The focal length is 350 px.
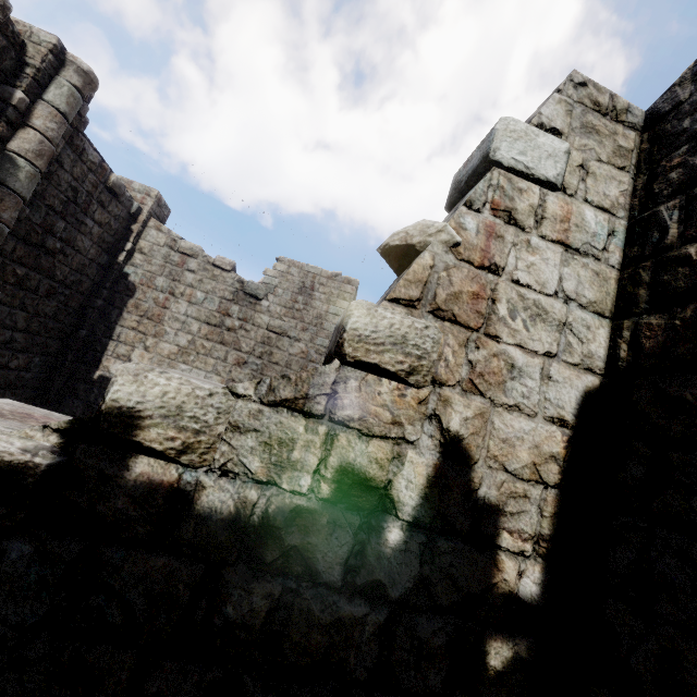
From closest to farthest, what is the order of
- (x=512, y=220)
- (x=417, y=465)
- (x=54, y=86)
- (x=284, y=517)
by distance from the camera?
(x=284, y=517), (x=417, y=465), (x=512, y=220), (x=54, y=86)

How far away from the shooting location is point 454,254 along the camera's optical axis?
104 inches

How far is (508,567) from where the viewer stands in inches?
92.4

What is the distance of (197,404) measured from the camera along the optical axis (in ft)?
6.78

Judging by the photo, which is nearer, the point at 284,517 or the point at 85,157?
the point at 284,517

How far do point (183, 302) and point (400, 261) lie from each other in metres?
10.1

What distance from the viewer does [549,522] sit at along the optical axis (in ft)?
8.07

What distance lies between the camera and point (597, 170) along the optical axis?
3.06 meters

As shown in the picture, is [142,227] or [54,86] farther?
[142,227]

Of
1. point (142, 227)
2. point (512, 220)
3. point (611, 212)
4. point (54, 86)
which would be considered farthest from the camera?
point (142, 227)

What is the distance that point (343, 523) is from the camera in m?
2.17

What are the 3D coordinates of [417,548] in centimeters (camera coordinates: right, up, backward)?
(45, -129, -224)

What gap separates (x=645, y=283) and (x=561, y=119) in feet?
5.34

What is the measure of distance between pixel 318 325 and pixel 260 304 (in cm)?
528

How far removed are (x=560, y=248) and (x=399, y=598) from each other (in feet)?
9.33

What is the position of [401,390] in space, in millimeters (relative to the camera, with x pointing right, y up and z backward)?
(362, -287, -2387)

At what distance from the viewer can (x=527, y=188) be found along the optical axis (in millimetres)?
2877

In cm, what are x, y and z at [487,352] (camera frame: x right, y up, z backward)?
(102, -3, -257)

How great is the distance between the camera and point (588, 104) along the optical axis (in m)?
3.17

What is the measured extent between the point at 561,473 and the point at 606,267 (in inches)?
68.4

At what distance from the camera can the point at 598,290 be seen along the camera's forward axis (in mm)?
2859

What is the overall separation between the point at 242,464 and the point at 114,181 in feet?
35.3
